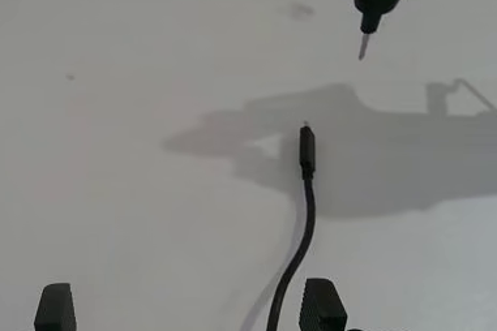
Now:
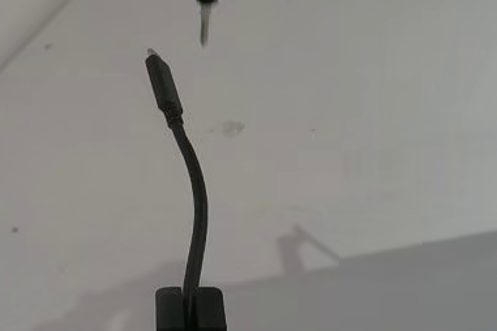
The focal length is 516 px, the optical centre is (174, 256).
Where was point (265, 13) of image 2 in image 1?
out of view
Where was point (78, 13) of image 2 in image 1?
out of view
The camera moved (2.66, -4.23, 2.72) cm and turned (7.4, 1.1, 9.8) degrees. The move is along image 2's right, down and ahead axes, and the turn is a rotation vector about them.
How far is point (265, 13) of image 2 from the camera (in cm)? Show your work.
Match in image 1: out of view, so can't triangulate
Depth ≈ 53.2 cm
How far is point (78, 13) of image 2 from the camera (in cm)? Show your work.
Match in image 1: out of view, so can't triangulate
Depth ≈ 69.6 cm
